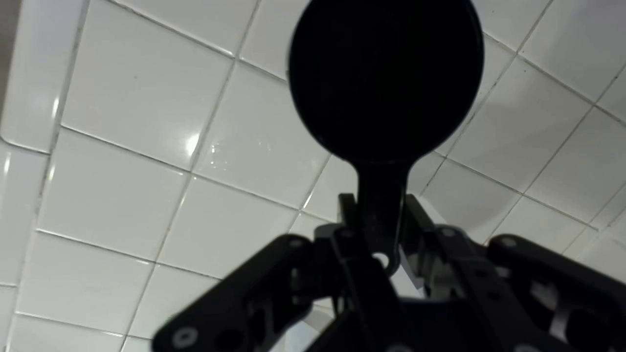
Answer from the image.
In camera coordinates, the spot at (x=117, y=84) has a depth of 28.8 cm.
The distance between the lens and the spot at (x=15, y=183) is 31.0 cm.
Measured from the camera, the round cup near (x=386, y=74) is 14.3 cm away.
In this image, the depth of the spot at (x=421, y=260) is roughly 13.6 cm.
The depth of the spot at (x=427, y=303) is 9.6 cm.
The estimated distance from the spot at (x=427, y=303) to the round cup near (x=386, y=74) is 8.9 cm.
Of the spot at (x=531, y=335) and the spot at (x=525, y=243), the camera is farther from the spot at (x=525, y=243).
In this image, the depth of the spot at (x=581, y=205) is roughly 41.8 cm.
